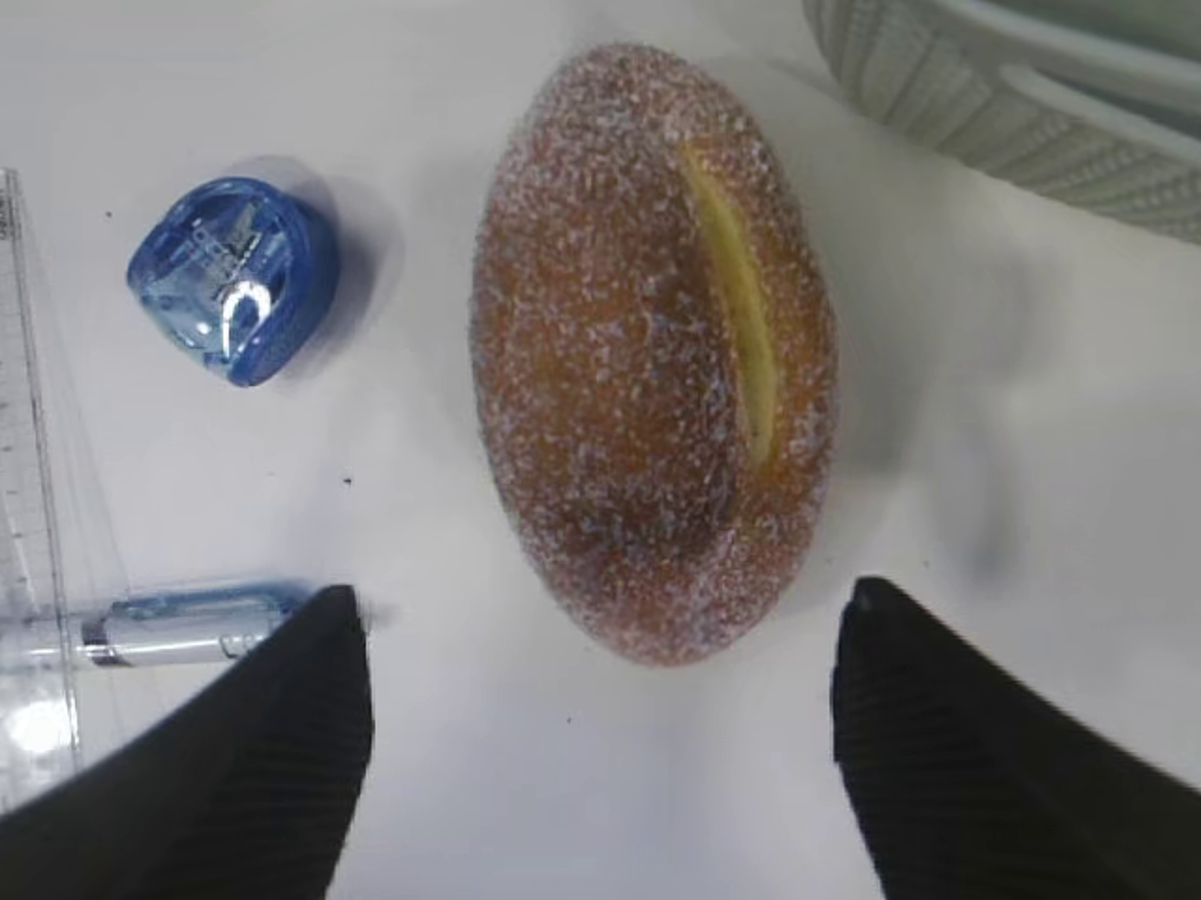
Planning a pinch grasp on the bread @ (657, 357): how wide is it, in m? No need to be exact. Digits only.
0.06

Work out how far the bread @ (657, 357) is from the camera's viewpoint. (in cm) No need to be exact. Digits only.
14

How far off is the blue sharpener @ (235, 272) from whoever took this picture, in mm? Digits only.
192

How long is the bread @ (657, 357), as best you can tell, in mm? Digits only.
109

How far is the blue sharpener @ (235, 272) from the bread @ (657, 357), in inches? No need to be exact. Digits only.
4

